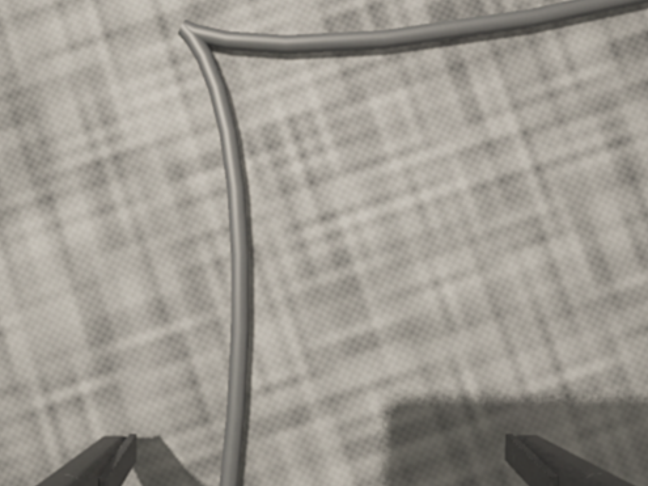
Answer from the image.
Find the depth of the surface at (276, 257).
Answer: Looks like 11.8 centimeters.
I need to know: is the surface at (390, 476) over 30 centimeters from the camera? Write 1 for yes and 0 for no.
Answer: 0
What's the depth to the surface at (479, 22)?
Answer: About 11.6 centimeters from the camera.
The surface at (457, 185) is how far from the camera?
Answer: Approximately 12.0 centimeters.
